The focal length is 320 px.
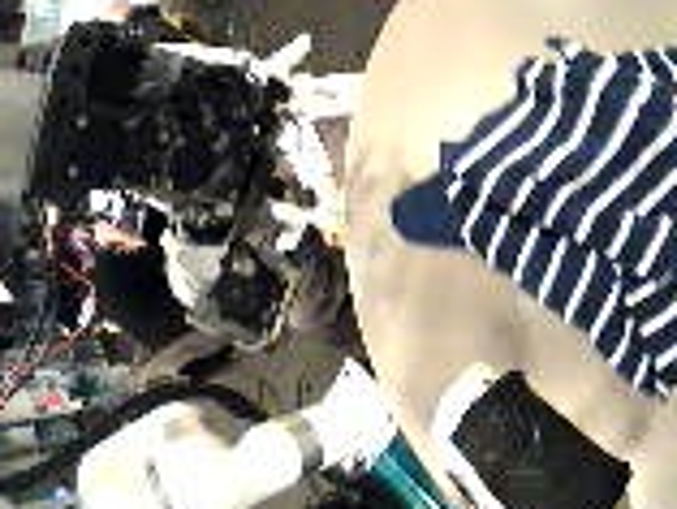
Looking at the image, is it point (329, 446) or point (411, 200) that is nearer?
point (411, 200)

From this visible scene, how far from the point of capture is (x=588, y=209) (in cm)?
20.9

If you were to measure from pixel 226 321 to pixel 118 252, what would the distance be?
1469 millimetres

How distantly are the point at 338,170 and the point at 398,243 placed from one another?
416mm

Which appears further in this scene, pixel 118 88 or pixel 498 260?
pixel 498 260

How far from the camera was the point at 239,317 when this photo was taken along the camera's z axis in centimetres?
21.5

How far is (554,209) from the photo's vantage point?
224mm

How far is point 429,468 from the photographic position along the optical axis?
343 mm

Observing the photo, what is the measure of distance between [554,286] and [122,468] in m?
0.457

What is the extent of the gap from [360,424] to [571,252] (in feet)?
1.224

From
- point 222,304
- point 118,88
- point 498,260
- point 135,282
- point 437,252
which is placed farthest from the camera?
point 135,282

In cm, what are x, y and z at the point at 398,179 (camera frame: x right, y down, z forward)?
(7.6, -9.6, 41.1)

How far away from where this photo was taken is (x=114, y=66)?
119 mm

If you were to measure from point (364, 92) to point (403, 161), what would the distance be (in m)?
0.135

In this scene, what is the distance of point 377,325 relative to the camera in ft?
1.375

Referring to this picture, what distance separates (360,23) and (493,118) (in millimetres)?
1694

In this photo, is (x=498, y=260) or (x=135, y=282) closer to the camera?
(x=498, y=260)

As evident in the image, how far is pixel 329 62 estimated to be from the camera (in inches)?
66.31

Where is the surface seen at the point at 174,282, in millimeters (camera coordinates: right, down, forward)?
(-759, 110, 1405)

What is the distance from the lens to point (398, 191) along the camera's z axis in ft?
1.341

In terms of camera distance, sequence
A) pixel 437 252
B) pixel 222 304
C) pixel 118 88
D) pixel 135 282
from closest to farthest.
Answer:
pixel 118 88
pixel 222 304
pixel 437 252
pixel 135 282

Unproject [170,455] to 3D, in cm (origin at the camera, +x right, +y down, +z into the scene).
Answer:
(-19.0, 21.8, 29.1)

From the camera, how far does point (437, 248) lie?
0.368 meters
